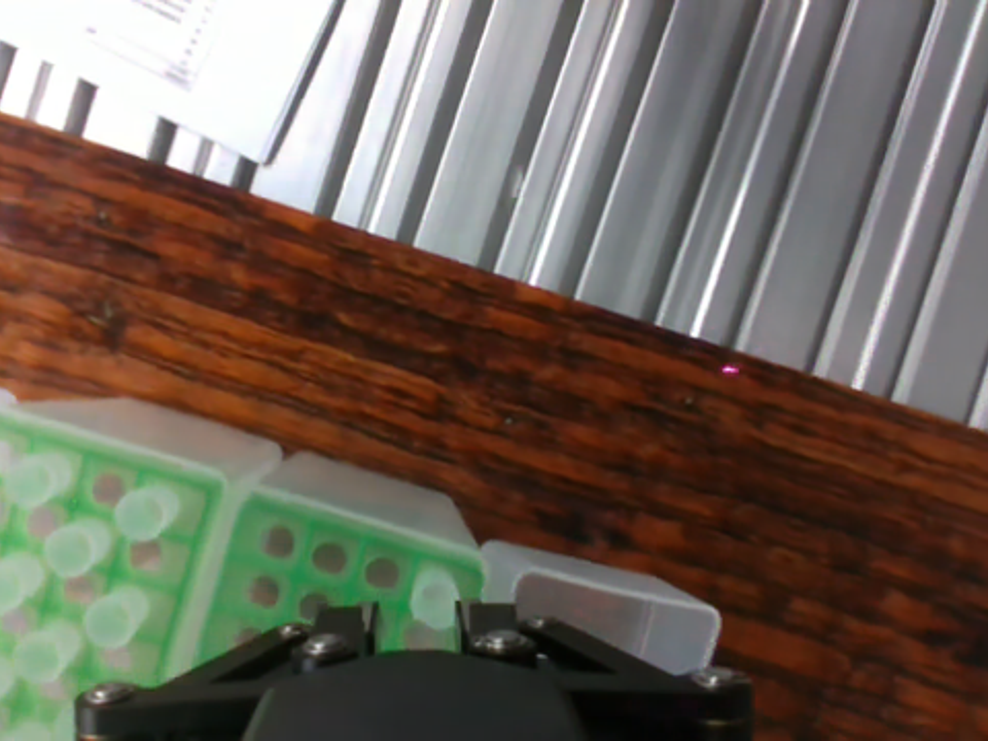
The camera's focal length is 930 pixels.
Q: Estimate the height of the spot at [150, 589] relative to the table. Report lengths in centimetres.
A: Its height is 13.6 cm.
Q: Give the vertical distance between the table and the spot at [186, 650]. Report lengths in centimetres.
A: It's 13.4 cm up.
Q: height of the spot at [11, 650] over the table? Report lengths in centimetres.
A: It's 13.2 cm up.
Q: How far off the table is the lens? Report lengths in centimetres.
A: It's 42.7 cm up.
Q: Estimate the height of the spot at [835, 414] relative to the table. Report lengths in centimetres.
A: It's 0.0 cm up.
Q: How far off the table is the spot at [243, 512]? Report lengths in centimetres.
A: Its height is 12.9 cm.
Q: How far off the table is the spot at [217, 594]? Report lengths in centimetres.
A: It's 13.2 cm up.
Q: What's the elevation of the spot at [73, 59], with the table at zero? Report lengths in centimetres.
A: Its height is 0.0 cm.
